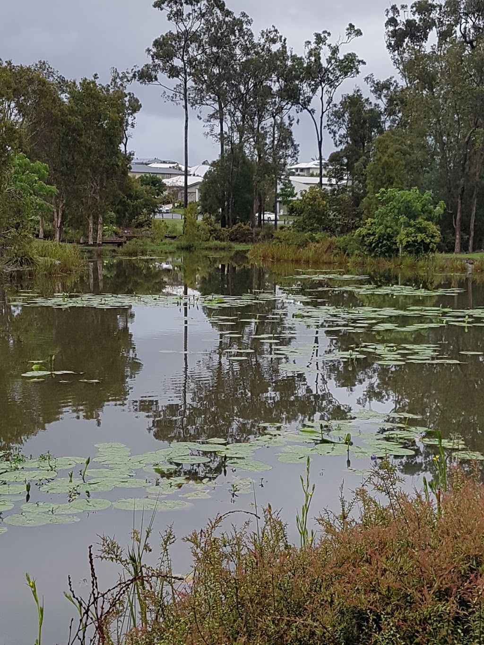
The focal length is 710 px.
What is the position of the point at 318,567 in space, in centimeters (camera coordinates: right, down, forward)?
(26, 82, 236)

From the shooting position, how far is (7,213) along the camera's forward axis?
17469mm

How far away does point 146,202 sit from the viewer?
45.2m

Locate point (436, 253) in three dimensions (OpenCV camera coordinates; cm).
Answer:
(691, -243, 2511)

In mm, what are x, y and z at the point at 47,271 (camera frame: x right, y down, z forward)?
(-5346, -1403, 19484)

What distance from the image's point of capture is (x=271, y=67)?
41.7 meters

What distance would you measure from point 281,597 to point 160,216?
57489 millimetres

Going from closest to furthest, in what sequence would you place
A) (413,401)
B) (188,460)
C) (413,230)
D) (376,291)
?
(188,460)
(413,401)
(376,291)
(413,230)

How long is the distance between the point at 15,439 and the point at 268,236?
3826cm

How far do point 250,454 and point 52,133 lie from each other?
32583mm

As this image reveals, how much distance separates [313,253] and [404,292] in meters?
13.9

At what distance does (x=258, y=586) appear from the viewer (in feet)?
7.43

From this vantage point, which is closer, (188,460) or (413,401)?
(188,460)

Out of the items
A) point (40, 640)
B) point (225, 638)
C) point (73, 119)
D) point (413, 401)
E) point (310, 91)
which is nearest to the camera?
point (225, 638)

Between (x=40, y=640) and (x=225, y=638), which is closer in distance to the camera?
(x=225, y=638)

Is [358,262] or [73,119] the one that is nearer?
[358,262]

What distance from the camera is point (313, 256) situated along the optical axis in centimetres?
2881

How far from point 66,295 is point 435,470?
10090mm

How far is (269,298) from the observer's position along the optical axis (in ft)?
47.3

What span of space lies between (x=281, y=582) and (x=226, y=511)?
1.44 m

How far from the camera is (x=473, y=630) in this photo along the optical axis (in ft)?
6.75

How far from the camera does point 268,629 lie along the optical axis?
2146 millimetres

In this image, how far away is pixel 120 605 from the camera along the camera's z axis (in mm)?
2557
